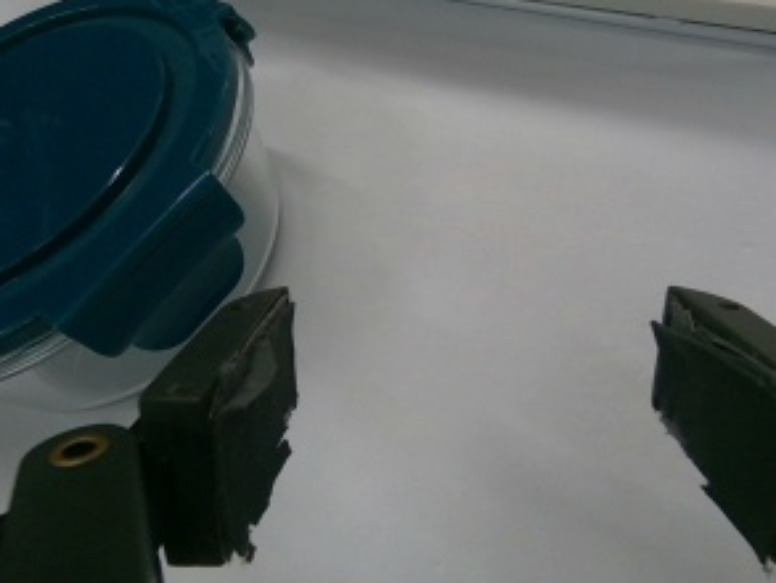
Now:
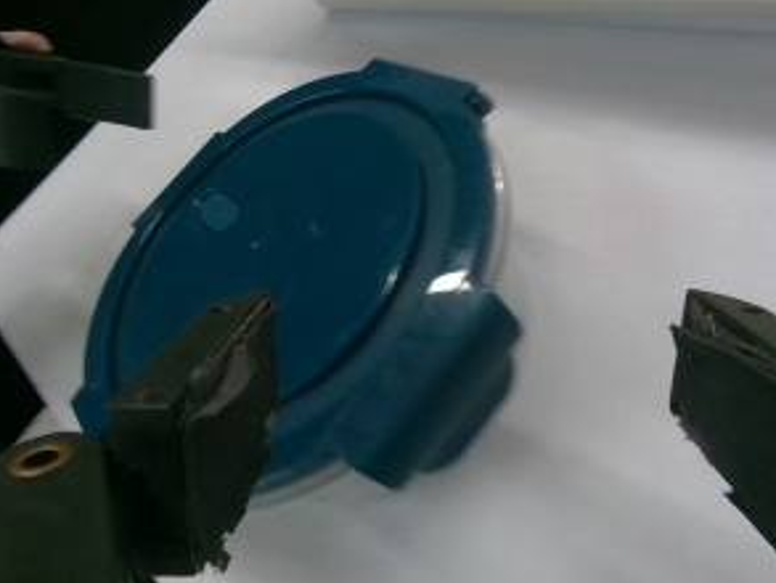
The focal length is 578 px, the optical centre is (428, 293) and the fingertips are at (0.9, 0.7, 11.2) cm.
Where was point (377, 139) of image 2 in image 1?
[132, 50]
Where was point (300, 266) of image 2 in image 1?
[35, 161]
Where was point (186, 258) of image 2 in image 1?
out of view
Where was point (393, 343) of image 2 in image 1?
[112, 225]
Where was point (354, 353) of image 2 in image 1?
[75, 237]
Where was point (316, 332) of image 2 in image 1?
[39, 219]
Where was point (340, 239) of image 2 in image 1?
[77, 136]
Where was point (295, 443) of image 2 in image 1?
out of view
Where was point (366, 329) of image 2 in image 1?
[87, 216]
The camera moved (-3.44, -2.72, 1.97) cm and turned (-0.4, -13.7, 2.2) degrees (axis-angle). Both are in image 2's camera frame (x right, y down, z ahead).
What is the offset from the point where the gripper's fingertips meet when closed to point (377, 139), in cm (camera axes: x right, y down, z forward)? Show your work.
Same point in image 1: (132, 50)
Lens distortion: small
Corrected for the turn = (132, 50) rotated by (0.4, 13.7, -2.2) degrees = (281, 75)
Shift in x = 281 − 377 = -96 px
Pixels from centre = 281 − 428 = -147 px
Depth = (focal length × move right − pixels from centre × move ahead) / shift = (578 × (-3.44) − (-147) × 1.97) / (-96) = (-1988.32 − (-289.59)) / (-96) = -1698.73 / (-96) = 17.7 cm
Right of the camera = (x − centre x) × depth / focal length = (377 − 428) × 17.7 / 578 = -1.6 cm
Down from the camera = (y − centre y) × depth / focal length = (139 − 293) × 17.7 / 578 = -4.7 cm
From the fingertips = (right, down, depth) − fingertips = (-1.6, -4.7, 17.7) − (0.9, 0.7, 11.2) = (-2.5, -5.4, 6.5) cm
Would closing now pinch that exact spot? no
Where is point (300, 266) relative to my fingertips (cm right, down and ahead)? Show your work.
Same point in image 1: (35, 161)
Lens distortion: small
Corrected for the turn = (35, 161) rotated by (0.4, 13.7, -2.2) degrees = (207, 184)
Shift in x = 207 − 300 = -93 px
Pixels from centre = 207 − 428 = -221 px
Depth = (focal length × move right − pixels from centre × move ahead) / shift = (578 × (-3.44) − (-221) × 1.97) / (-93) = (-1988.32 − (-435.37)) / (-93) = -1552.95 / (-93) = 16.7 cm
Right of the camera = (x − centre x) × depth / focal length = (300 − 428) × 16.7 / 578 = -3.7 cm
Down from the camera = (y − centre y) × depth / focal length = (266 − 293) × 16.7 / 578 = -0.8 cm
From the fingertips = (right, down, depth) − fingertips = (-3.7, -0.8, 16.7) − (0.9, 0.7, 11.2) = (-4.6, -1.5, 5.5) cm
Would closing now pinch that exact spot? no
